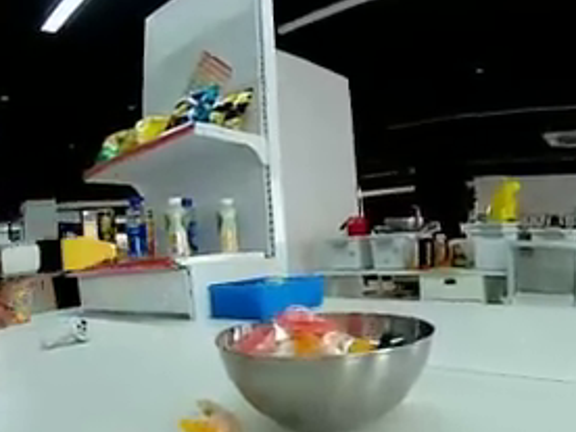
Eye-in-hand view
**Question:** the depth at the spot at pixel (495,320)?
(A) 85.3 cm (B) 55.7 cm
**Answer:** A

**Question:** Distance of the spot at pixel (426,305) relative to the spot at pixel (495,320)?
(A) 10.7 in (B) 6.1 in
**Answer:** A

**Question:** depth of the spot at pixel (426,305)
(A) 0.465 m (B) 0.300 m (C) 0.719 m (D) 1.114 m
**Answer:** D

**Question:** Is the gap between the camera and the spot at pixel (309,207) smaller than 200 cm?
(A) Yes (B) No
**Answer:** B

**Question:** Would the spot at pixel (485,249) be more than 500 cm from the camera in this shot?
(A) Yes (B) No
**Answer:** B

